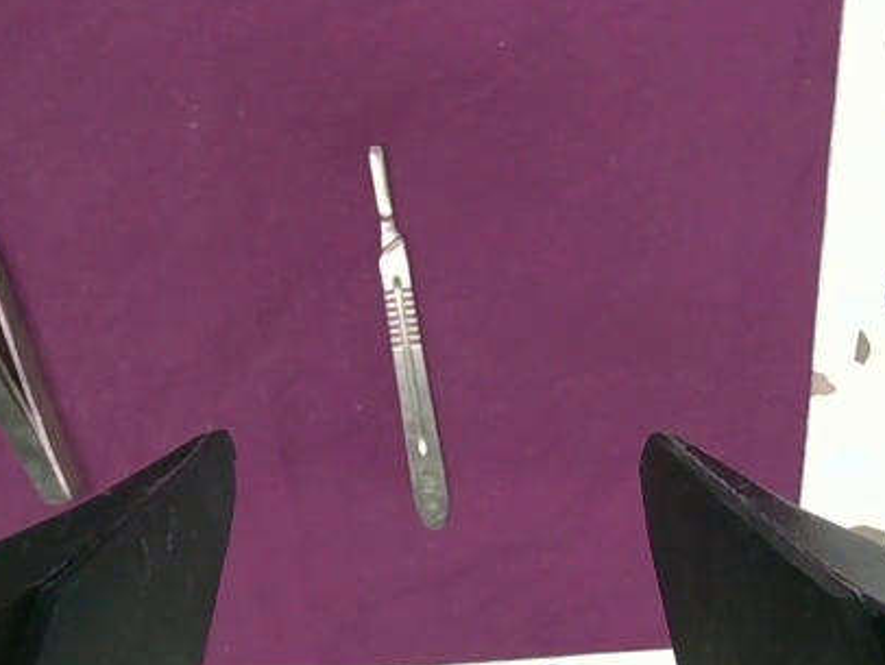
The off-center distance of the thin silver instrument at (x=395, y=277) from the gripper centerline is 1.4 cm to the left.
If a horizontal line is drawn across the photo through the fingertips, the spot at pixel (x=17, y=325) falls above it.
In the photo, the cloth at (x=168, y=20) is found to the left of the gripper.
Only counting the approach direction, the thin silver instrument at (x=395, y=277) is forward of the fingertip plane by 11.2 cm.
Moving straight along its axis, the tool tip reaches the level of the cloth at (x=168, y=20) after 14.9 cm.
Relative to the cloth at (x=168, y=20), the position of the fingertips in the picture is lower.
